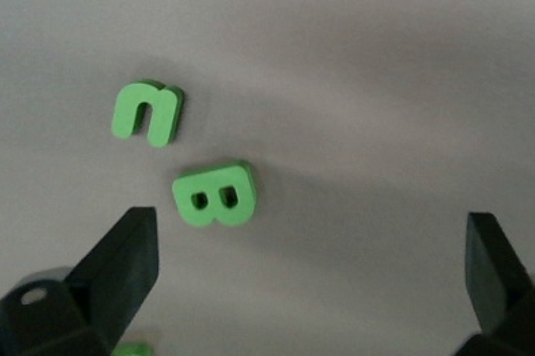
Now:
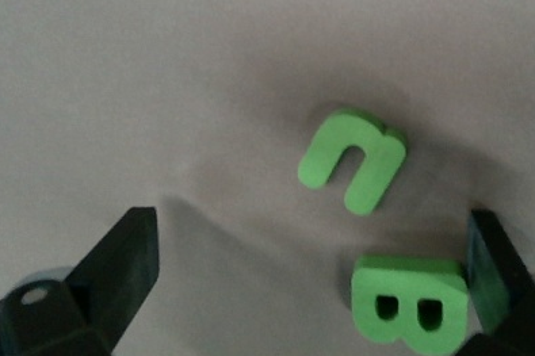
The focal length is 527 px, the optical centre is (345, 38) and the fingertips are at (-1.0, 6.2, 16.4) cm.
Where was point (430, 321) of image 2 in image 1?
[230, 202]
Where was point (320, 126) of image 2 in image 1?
[117, 96]
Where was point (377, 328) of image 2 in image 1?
[198, 216]
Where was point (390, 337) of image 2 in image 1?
[208, 220]
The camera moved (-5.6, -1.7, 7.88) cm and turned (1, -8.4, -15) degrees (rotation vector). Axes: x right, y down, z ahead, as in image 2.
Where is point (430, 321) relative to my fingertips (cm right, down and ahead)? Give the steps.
In image 1: (230, 202)
Lens distortion: small
With the camera's turn undone = (230, 202) rotated by (-1, 8.4, 15) degrees = (269, 183)
Parallax in x = 269 − 430 = -161 px
Pixels from centre = 269 − 345 = -76 px
Depth = (focal length × move right − pixels from centre × move ahead) ÷ parallax = (527 × (-5.6) − (-76) × 7.88) ÷ (-161) = (-2951.2 − (-598.88)) ÷ (-161) = -2352.32 ÷ (-161) = 14.6 cm
Right of the camera = (x − centre x) × depth ÷ focal length = (430 − 345) × 14.6 ÷ 527 = 2.4 cm
Down from the camera = (y − centre y) × depth ÷ focal length = (321 − 38) × 14.6 ÷ 527 = 7.8 cm
From the fingertips = (right, down, depth) − fingertips = (2.4, 7.8, 14.6) − (-1.0, 6.2, 16.4) = (3.4, 1.6, -1.8) cm
If I closed now, would that point be between the fingertips? maybe
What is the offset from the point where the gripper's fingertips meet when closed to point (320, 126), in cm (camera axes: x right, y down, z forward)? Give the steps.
In image 1: (117, 96)
Lens distortion: small
With the camera's turn undone = (117, 96) rotated by (-1, 8.4, 15) degrees = (195, 54)
Parallax in x = 195 − 320 = -125 px
Pixels from centre = 195 − 345 = -150 px
Depth = (focal length × move right − pixels from centre × move ahead) ÷ parallax = (527 × (-5.6) − (-150) × 7.88) ÷ (-125) = (-2951.2 − (-1182)) ÷ (-125) = -1769.2 ÷ (-125) = 14.2 cm
Right of the camera = (x − centre x) × depth ÷ focal length = (320 − 345) × 14.2 ÷ 527 = -0.7 cm
Down from the camera = (y − centre y) × depth ÷ focal length = (126 − 38) × 14.2 ÷ 527 = 2.4 cm
From the fingertips = (right, down, depth) − fingertips = (-0.7, 2.4, 14.2) − (-1.0, 6.2, 16.4) = (0.3, -3.8, -2.2) cm
If I closed now, would that point be between the fingertips? no
